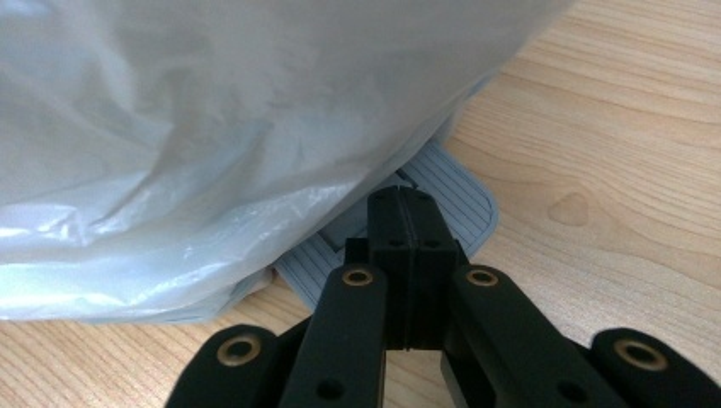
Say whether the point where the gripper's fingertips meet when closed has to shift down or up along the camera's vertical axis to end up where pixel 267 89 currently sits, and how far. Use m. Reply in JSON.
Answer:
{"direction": "up", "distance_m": 0.021}

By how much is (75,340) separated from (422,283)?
4.56 inches

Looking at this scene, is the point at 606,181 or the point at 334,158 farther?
the point at 606,181

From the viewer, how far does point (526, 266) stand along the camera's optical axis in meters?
0.12

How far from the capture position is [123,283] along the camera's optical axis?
0.07 metres

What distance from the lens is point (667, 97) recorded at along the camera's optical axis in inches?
5.74

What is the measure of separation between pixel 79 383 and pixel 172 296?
2.88 inches

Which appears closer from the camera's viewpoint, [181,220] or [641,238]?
[181,220]

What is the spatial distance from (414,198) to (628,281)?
0.07m

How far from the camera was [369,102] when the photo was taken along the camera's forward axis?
0.05 metres

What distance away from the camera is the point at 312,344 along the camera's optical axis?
54 mm

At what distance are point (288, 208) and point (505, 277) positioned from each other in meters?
0.04

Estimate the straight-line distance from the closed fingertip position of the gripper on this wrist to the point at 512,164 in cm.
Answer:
5.8

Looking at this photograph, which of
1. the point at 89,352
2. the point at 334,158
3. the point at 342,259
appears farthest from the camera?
the point at 89,352

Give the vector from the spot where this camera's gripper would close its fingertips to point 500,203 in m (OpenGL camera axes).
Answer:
(0.040, 0.007, -0.017)

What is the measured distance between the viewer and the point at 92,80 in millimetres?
37

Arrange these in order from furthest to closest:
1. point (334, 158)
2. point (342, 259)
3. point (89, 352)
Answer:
point (89, 352)
point (342, 259)
point (334, 158)

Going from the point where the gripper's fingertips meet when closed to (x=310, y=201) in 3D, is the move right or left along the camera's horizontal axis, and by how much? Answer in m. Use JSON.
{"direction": "left", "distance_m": 0.018}

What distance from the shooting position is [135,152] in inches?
1.87

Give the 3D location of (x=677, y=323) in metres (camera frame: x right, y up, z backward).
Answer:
(0.092, -0.035, -0.106)

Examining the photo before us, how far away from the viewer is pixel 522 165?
13.6 cm

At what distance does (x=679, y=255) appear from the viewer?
11.5cm

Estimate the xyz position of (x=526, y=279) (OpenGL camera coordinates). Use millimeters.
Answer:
(52, -24, -115)

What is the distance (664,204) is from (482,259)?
6.7 cm

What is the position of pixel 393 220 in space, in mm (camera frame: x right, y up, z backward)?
(8, -4, -87)

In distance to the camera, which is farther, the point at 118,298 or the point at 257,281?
the point at 257,281
